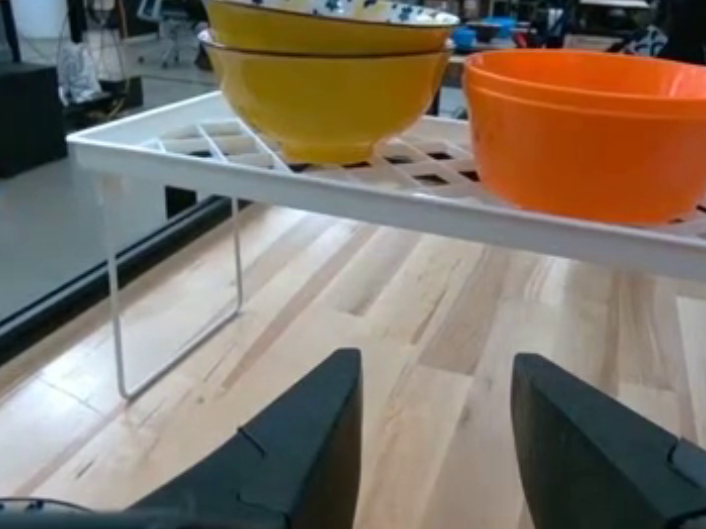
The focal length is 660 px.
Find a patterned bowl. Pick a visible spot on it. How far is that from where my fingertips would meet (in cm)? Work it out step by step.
Where the fingertips would meet: pixel (451, 387), depth ≈ 11.0 cm
Patterned bowl: pixel (267, 21), depth ≈ 26.6 cm
Ahead = object depth - fingertip depth = 26.6 - 11.0 = 15.6 cm
Right of the fingertips ≈ -6.1 cm
Down from the fingertips ≈ -12.2 cm
Total distance = sqrt(ahead^2 + right^2 + down^2) = sqrt(15.6^2 + (-6.1)^2 + (-12.2)^2) = 20.7 cm
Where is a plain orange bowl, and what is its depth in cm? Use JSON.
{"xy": [616, 166], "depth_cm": 24.1}
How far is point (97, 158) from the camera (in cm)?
30.2
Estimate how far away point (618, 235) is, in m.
0.23
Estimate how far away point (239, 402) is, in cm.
38.2
